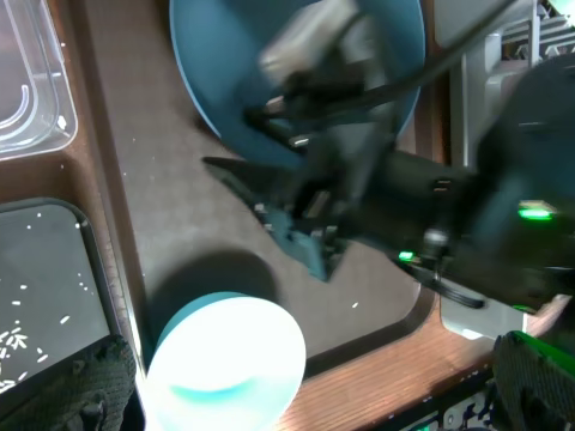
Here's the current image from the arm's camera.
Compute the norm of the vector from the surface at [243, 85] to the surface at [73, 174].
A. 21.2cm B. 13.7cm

B. 13.7cm

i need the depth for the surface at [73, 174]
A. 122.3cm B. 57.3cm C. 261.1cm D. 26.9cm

D. 26.9cm

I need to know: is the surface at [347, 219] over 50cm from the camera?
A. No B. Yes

A. No

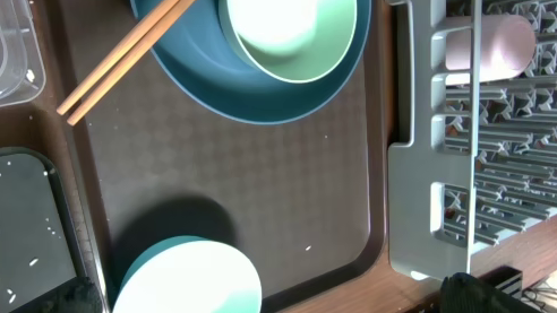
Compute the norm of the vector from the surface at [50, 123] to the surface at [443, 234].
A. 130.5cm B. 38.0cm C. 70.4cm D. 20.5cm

B. 38.0cm

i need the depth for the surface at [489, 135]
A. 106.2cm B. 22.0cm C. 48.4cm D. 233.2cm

C. 48.4cm

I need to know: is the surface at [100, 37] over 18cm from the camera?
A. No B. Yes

B. Yes

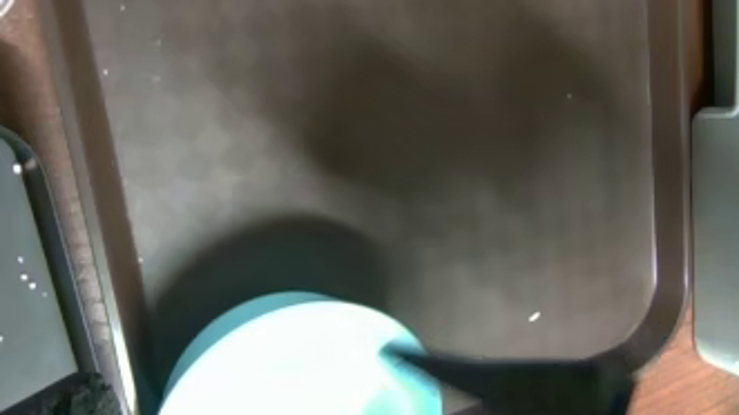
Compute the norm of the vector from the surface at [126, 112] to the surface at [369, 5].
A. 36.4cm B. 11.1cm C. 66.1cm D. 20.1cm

B. 11.1cm

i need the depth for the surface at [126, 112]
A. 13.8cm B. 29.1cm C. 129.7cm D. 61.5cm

B. 29.1cm

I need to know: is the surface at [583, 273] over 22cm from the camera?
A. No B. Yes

B. Yes

